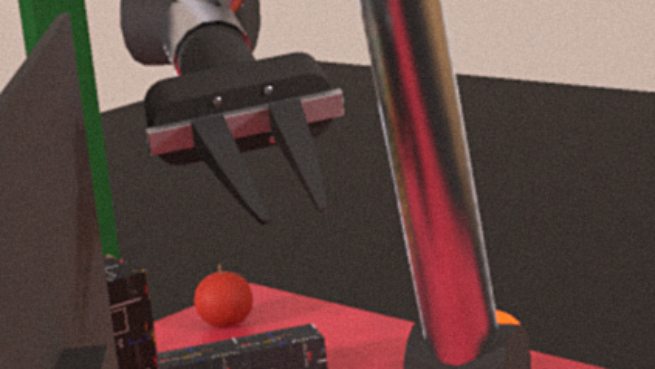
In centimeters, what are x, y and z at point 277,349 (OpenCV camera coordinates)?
(-4.8, 15.9, 157.6)

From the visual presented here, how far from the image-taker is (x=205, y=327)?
1.751 m

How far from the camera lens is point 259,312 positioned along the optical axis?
5.849ft

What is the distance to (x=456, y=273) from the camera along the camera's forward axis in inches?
46.82

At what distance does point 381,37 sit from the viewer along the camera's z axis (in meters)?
1.104

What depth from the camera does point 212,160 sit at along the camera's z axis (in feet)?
3.323

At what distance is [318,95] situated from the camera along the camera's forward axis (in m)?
1.061

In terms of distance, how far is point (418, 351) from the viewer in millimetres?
1244

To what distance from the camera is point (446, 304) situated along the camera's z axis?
120.2cm

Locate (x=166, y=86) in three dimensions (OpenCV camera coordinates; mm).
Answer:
(-104, -64, 1054)
